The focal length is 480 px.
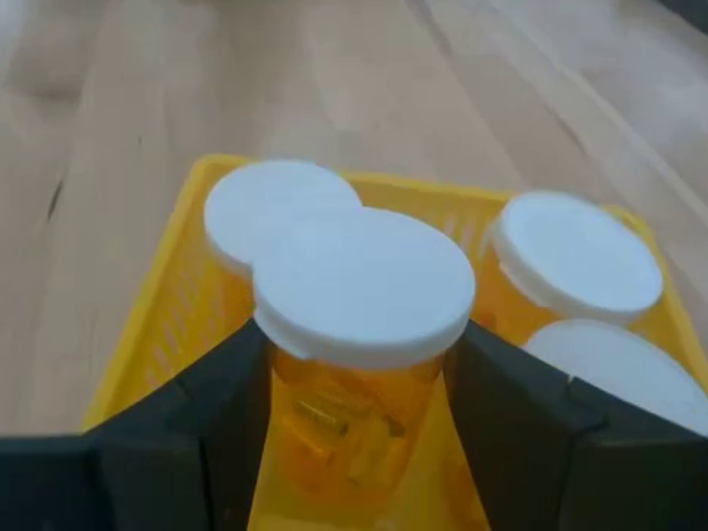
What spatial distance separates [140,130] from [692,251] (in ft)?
0.96

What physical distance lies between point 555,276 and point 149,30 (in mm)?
322

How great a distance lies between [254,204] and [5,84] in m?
0.24

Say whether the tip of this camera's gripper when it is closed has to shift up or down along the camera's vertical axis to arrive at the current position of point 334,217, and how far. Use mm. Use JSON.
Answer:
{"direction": "up", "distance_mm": 30}

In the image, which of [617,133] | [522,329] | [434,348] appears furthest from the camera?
[617,133]

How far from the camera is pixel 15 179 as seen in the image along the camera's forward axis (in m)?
0.22

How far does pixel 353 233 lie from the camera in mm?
111

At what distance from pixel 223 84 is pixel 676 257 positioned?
26.5 cm

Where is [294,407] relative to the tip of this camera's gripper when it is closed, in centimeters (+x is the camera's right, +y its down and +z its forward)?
(-1.4, 1.2, -0.7)

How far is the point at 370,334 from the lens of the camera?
90 millimetres

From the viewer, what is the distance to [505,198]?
0.578ft

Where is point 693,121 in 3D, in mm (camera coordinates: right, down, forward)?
(221, -94, 331)

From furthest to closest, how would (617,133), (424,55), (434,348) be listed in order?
1. (424,55)
2. (617,133)
3. (434,348)

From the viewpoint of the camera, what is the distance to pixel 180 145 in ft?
0.82

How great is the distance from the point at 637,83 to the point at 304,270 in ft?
1.17

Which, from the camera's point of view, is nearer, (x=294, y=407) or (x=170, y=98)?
(x=294, y=407)

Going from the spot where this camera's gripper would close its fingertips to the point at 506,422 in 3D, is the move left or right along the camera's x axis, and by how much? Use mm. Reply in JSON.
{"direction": "right", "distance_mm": 23}

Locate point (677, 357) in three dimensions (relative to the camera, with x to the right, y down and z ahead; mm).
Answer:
(84, 24, 132)

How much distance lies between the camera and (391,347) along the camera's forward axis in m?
0.09

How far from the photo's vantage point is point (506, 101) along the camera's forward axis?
32.0 cm

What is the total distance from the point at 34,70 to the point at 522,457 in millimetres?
336

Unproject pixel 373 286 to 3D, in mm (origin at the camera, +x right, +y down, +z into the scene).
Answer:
(4, 4, 100)

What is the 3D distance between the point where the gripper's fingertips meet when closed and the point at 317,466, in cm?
3.2

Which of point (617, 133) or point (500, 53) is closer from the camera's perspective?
point (617, 133)

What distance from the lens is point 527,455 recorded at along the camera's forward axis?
0.07 metres

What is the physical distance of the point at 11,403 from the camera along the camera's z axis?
15.6cm
